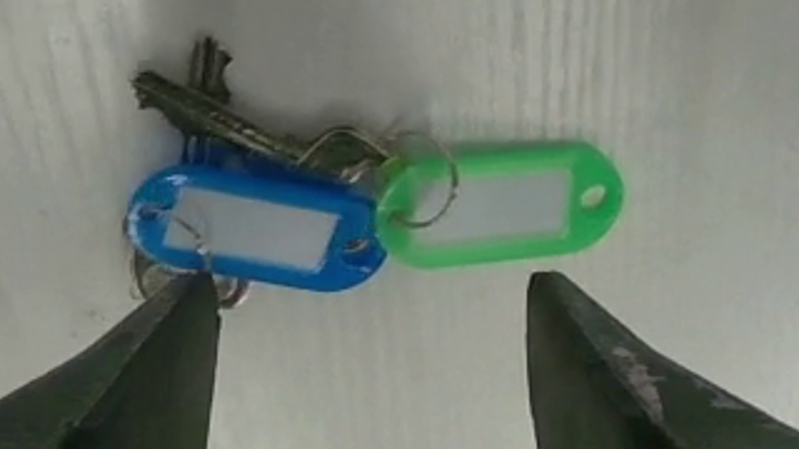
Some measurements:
Input: Which way, right or left in the camera's view, would the blue label tag at (298, 233) move if kicked on the side turned toward the green-tagged key at (498, 200)?
A. right
B. left
Output: B
Input: To check whether a tray fits between them, you run a ruler from the green-tagged key at (498, 200) toward the blue label tag at (298, 233). Which way in the picture does it point, left or right?
A. right
B. left
Output: B
